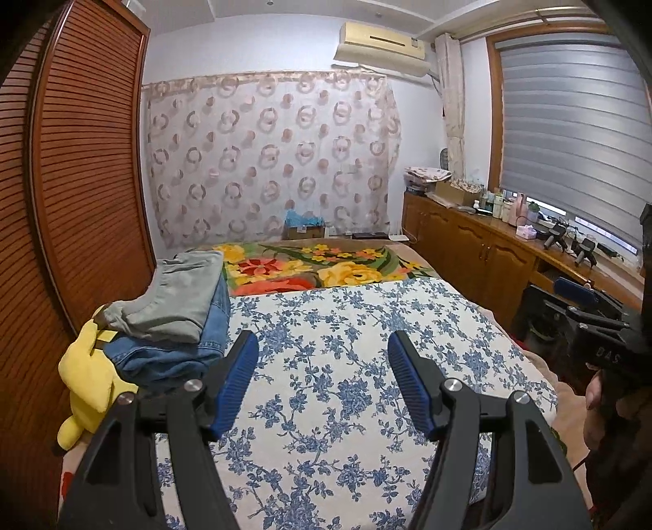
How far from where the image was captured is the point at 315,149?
1971 mm

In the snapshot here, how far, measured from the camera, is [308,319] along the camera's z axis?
47.2 cm

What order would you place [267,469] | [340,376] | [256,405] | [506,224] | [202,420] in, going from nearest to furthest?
1. [202,420]
2. [267,469]
3. [256,405]
4. [340,376]
5. [506,224]

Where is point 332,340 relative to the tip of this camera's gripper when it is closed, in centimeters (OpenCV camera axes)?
(1.4, 8.6, 29.1)

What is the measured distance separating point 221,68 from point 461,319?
234.7 centimetres

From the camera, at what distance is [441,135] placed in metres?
2.110

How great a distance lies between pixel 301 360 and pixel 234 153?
1.965m

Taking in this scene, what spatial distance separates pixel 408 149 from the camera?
6.964 ft

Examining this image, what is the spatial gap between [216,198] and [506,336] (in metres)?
2.164

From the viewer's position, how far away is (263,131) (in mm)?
1809

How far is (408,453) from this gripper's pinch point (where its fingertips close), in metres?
0.237

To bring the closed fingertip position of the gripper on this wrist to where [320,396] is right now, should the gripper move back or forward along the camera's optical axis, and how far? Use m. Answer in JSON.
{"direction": "forward", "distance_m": 0.186}

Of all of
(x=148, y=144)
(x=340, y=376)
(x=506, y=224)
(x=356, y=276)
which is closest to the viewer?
(x=340, y=376)

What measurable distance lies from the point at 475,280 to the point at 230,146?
84.32 inches

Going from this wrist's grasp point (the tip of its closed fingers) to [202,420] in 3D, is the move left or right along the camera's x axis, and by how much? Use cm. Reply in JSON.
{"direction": "left", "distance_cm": 3.7}

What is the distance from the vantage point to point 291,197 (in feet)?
6.932

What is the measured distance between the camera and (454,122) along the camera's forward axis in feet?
5.647

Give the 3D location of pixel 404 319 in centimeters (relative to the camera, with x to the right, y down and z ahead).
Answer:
(16.0, 9.7, 47.4)

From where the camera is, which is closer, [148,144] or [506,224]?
[506,224]

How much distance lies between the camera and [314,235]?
2045 mm

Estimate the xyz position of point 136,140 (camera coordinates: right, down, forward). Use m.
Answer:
(-0.934, -0.644, 0.855)

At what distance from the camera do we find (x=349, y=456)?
0.766 ft

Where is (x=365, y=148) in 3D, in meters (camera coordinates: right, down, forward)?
(0.362, -1.079, 2.015)

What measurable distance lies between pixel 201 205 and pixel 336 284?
4.991 ft

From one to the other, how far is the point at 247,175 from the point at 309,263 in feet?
3.716

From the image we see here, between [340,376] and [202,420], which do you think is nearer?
[202,420]

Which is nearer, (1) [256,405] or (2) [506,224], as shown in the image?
(1) [256,405]
